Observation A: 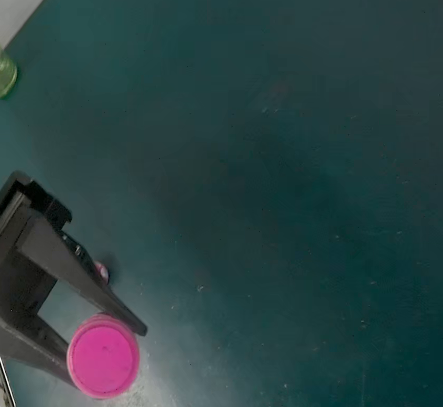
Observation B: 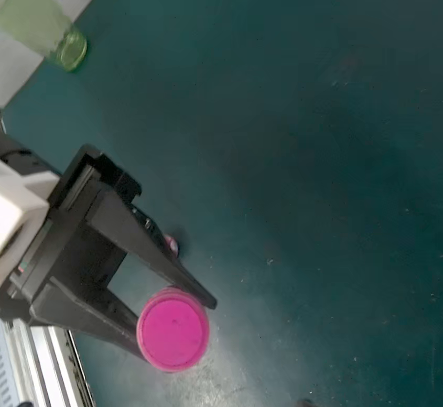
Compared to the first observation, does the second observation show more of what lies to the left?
Yes.
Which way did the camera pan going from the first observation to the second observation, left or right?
Left.
